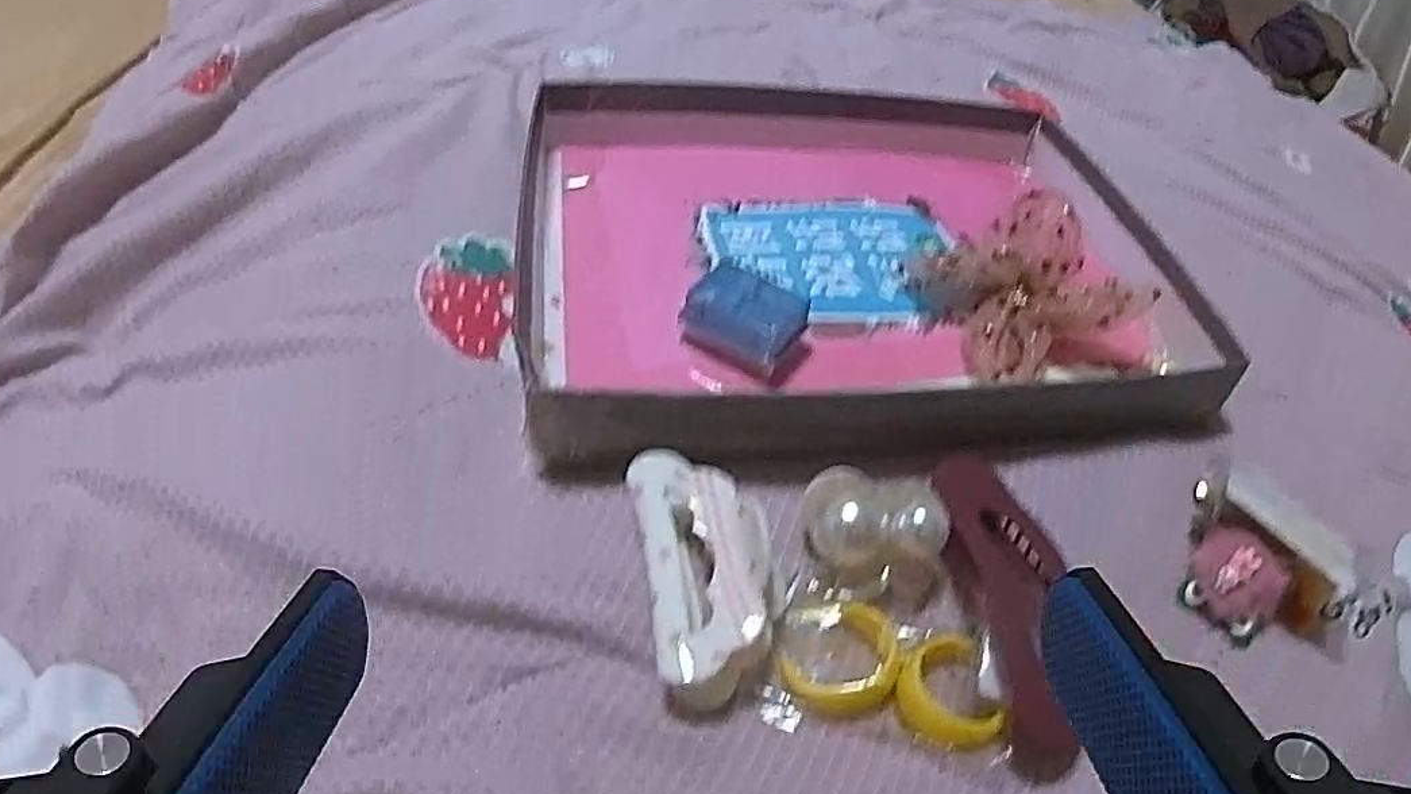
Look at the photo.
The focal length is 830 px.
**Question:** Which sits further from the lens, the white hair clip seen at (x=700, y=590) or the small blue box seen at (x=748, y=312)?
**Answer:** the small blue box

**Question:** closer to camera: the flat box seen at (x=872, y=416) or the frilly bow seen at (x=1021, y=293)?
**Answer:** the flat box

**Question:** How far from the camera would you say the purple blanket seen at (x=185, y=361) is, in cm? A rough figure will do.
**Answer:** approx. 29 cm

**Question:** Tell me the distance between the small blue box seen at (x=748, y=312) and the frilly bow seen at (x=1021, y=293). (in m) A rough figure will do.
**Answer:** approx. 0.13 m

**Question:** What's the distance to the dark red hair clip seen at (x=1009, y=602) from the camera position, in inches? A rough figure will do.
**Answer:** approx. 9 in

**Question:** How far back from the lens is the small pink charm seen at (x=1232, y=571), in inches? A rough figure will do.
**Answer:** approx. 10 in

